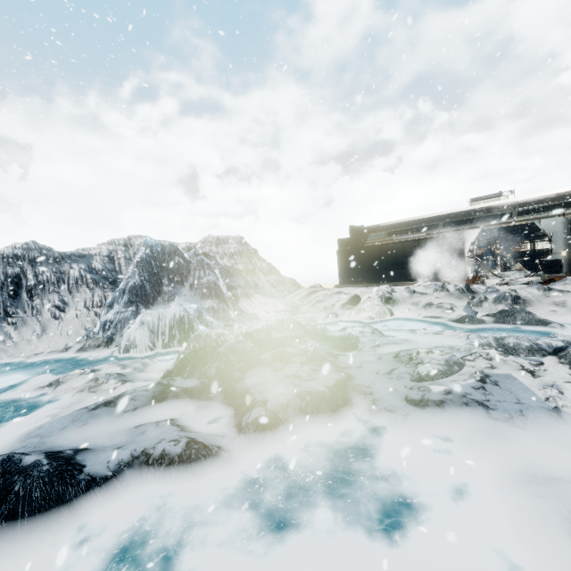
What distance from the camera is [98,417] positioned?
17.3 ft

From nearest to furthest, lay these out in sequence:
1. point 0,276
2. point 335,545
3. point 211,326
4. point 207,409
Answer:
1. point 335,545
2. point 207,409
3. point 211,326
4. point 0,276

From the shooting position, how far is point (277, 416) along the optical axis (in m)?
4.61

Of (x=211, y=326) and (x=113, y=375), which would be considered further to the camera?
(x=211, y=326)

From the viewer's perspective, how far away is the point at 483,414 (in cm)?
435

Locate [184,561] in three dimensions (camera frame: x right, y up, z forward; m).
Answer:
(-0.99, -2.69, 2.78)

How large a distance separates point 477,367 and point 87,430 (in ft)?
23.9

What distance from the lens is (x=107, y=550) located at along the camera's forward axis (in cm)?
296

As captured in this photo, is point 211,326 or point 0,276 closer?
point 211,326

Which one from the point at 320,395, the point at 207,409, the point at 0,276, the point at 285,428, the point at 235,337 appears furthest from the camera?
the point at 0,276

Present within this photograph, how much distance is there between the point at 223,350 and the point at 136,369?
10.5 feet

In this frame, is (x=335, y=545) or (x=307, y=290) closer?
(x=335, y=545)

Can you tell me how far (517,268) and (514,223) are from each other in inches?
303

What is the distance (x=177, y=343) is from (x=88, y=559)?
795 cm

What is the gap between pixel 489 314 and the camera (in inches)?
419

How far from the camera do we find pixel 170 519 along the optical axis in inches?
128

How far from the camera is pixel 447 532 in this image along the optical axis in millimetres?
2812

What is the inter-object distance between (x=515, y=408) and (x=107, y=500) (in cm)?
573

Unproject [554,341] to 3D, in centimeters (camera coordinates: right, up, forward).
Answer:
(608, -126, 645)

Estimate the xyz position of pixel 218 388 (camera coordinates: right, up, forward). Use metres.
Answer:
(-1.37, -2.10, 5.81)

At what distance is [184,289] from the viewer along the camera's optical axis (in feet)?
52.0

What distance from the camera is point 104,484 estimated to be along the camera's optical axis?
11.4 feet

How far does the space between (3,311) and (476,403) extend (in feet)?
58.2
